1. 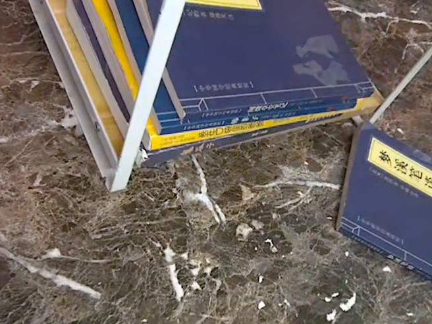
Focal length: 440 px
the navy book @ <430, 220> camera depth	16.6 in
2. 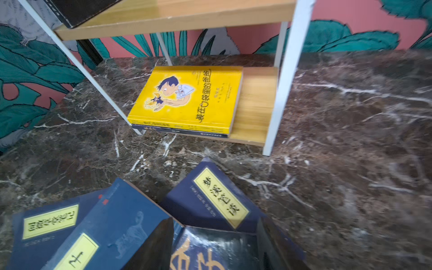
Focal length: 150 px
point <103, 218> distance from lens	8.3 in
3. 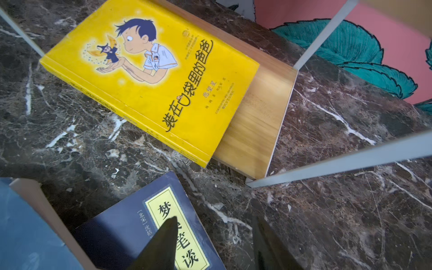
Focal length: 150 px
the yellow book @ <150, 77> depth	6.9 in
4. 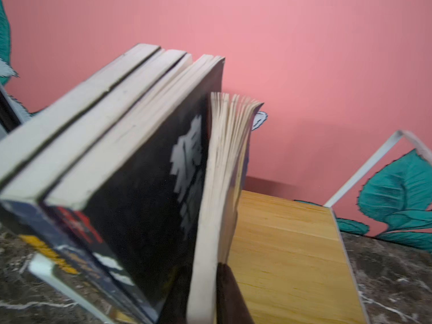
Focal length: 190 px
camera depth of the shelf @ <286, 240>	11.3 in
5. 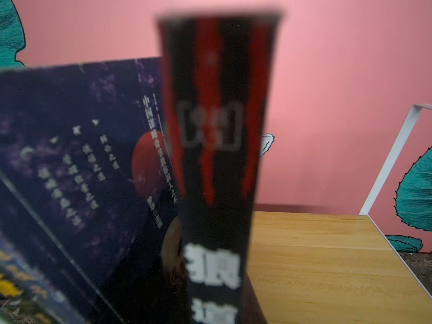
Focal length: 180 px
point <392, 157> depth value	9.0 in
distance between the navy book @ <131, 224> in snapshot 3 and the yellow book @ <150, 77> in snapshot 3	6.0 in
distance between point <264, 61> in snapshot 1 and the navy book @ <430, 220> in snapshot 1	8.8 in
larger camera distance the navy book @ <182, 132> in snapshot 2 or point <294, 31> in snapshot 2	The navy book @ <182, 132> in snapshot 2
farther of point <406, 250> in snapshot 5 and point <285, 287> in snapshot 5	Point <406, 250> in snapshot 5
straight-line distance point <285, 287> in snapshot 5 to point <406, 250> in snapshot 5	18.5 in
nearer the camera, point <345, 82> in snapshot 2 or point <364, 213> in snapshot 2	Point <364, 213> in snapshot 2
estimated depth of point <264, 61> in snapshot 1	13.8 in
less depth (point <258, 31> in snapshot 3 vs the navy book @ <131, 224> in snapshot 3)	The navy book @ <131, 224> in snapshot 3
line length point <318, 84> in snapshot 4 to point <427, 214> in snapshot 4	17.1 in
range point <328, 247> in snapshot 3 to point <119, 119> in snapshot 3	13.3 in
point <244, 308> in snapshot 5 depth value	2.2 in
